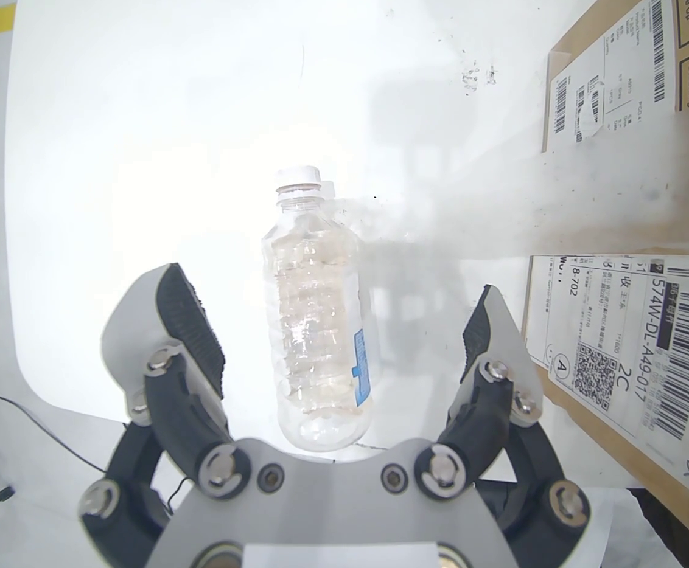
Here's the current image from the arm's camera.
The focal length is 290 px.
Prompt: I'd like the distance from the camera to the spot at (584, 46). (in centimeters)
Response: 14.8 cm from the camera.

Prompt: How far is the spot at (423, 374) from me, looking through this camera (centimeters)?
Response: Its depth is about 23.8 cm.

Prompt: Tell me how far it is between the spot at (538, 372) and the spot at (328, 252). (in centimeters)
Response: Close to 16.4 cm.

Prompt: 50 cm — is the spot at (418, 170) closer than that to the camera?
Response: yes

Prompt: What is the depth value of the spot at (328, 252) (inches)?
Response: Somewhere near 6.8 in.

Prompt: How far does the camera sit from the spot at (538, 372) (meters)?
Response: It's roughly 0.198 m from the lens.

